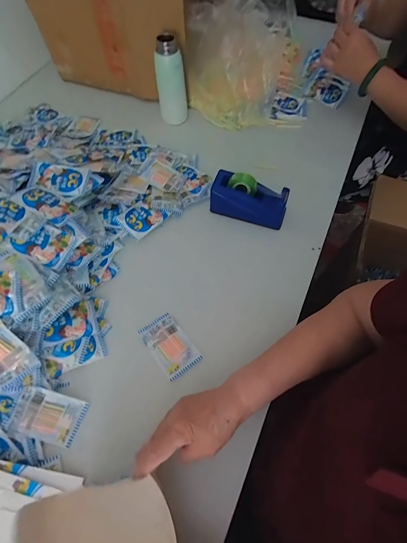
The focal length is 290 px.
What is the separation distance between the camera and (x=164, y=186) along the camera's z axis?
620mm

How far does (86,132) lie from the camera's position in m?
0.732

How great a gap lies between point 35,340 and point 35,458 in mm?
166

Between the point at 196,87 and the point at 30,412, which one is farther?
the point at 196,87

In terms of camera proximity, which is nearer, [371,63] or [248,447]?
[248,447]

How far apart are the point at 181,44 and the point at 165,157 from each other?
245mm

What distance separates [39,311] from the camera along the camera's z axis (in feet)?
1.440

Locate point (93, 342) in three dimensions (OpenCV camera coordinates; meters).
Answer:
(-0.183, 0.119, 0.469)

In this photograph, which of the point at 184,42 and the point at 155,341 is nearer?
the point at 155,341

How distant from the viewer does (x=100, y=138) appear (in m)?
0.726

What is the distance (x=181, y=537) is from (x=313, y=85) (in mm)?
963

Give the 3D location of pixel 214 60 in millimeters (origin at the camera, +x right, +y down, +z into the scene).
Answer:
(25, -469, 671)

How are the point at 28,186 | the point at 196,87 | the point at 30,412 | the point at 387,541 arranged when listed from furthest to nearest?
the point at 196,87 > the point at 28,186 > the point at 30,412 > the point at 387,541

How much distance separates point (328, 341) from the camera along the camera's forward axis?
370 mm

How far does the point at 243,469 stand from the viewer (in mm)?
373

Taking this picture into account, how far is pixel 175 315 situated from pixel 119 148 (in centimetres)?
45.1

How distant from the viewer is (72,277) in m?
0.487

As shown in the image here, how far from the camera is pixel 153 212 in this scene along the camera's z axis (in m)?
0.584

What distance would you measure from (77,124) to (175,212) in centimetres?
40.2

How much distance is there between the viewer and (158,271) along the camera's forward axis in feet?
2.586

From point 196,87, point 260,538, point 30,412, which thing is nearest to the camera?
point 260,538

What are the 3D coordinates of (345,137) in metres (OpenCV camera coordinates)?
(0.375, -0.350, 0.776)

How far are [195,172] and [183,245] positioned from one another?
0.185m
